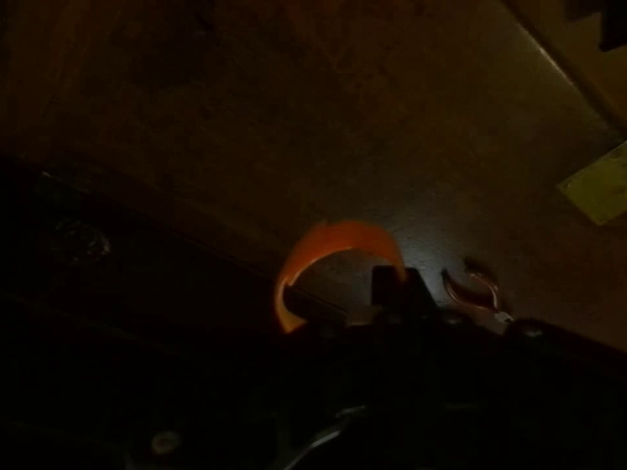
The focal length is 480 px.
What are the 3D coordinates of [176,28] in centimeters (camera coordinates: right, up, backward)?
(-9.0, 13.5, -31.4)

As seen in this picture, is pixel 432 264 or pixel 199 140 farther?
pixel 432 264

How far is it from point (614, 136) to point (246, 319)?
1.356 feet

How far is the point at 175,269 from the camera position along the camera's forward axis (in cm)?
50.3

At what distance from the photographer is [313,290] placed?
532 mm

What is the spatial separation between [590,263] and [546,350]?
0.44m

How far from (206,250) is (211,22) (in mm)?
233

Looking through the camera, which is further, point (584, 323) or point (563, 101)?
point (584, 323)

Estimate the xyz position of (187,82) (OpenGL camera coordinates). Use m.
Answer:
(-0.090, 0.109, -0.342)

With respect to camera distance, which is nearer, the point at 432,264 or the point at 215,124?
the point at 215,124

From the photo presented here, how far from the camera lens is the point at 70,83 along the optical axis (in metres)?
0.34

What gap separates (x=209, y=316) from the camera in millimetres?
569

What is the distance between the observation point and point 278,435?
102mm

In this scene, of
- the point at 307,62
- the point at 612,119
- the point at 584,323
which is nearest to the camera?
the point at 307,62

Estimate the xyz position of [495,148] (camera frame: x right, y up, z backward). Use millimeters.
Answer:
(145, 69, -383)

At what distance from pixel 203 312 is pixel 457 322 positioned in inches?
18.50

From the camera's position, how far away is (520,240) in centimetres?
46.4

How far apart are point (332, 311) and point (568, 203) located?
269mm

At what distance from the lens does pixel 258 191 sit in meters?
0.42

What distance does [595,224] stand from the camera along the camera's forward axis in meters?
0.45

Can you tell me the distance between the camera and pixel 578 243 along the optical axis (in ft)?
1.53

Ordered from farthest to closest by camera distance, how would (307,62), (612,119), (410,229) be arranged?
(410,229) → (612,119) → (307,62)

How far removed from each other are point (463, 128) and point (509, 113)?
0.04 m
